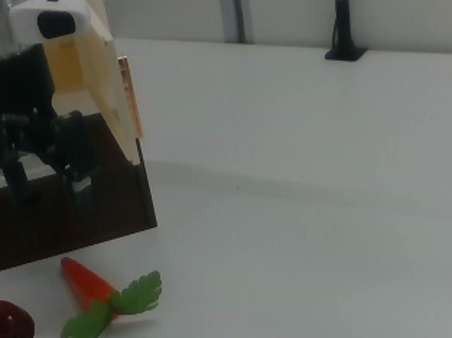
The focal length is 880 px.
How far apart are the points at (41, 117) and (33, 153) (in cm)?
4.7
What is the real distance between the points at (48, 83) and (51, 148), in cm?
6.5
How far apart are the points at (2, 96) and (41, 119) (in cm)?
4.1
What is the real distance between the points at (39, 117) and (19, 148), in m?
0.06
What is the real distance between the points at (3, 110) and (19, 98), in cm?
1.9
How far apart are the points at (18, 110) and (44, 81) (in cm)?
3.7
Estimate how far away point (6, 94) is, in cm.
80.3
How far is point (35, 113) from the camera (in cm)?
82.4
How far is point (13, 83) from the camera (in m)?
0.80
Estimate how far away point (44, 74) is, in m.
0.82
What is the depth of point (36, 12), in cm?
77.6
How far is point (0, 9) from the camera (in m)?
0.76
